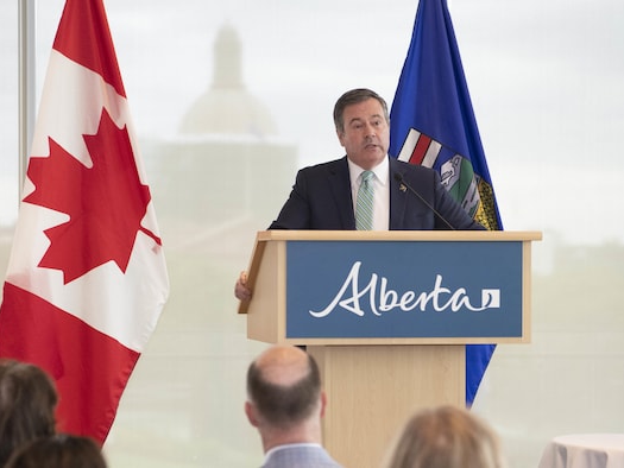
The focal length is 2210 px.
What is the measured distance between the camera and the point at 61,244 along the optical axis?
9313mm

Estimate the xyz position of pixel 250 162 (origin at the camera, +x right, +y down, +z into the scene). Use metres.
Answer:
(-0.32, -0.37, 11.41)

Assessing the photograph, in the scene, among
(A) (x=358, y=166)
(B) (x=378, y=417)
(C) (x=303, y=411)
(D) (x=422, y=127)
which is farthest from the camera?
(D) (x=422, y=127)

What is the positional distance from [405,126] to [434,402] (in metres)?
3.87

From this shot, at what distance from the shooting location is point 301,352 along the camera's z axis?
523 cm

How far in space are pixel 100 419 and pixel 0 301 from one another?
73.1 inches

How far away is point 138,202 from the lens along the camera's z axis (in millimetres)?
9659

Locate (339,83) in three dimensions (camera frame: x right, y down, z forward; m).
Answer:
(0.14, -0.79, 11.55)

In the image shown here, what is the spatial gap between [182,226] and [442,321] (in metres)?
4.34

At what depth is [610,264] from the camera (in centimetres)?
1190

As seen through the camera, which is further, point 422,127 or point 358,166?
point 422,127

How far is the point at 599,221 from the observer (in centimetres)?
1189

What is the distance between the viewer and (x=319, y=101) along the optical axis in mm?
11485

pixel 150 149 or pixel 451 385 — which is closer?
pixel 451 385

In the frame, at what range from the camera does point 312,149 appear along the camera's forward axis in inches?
453

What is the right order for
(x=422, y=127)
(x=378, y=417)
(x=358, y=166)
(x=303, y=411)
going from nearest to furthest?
1. (x=303, y=411)
2. (x=378, y=417)
3. (x=358, y=166)
4. (x=422, y=127)

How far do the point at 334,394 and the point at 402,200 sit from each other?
4.18ft

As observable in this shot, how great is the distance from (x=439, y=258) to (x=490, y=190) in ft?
12.6

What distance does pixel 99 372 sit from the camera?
9.32m

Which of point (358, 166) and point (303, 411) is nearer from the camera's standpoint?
point (303, 411)

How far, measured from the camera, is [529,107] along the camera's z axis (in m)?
11.9

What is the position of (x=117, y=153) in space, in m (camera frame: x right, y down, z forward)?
(-0.85, -0.35, 9.66)

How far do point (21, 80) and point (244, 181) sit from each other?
1.26m
